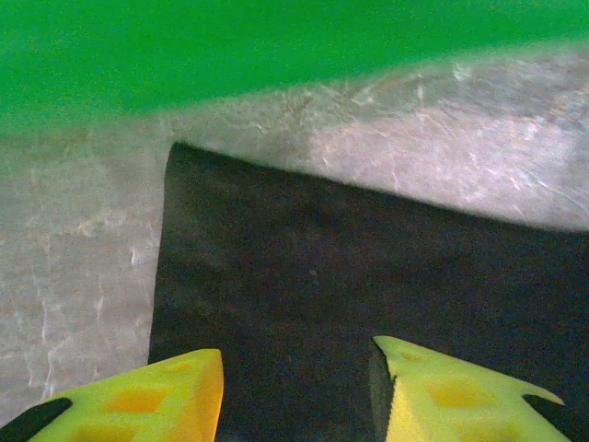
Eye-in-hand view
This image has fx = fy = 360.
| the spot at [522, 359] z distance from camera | 0.141 meters |
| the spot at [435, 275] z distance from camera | 0.132 meters |
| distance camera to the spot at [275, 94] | 0.115 meters |
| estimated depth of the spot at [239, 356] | 0.133 meters |
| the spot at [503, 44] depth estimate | 0.116 meters |
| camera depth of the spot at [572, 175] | 0.128 meters |
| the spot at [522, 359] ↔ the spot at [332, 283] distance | 0.084 meters |
